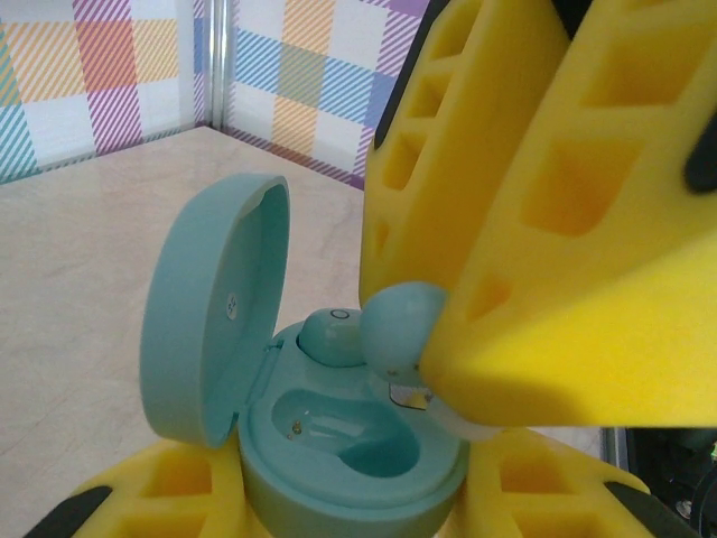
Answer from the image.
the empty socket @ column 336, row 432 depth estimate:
75 mm.
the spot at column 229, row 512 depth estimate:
57 mm.
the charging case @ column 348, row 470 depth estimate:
62 mm.
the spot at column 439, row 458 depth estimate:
66 mm.
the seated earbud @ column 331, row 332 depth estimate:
89 mm.
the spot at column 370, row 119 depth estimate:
737 mm.
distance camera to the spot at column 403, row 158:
79 mm.
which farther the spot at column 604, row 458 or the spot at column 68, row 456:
The spot at column 604, row 458.
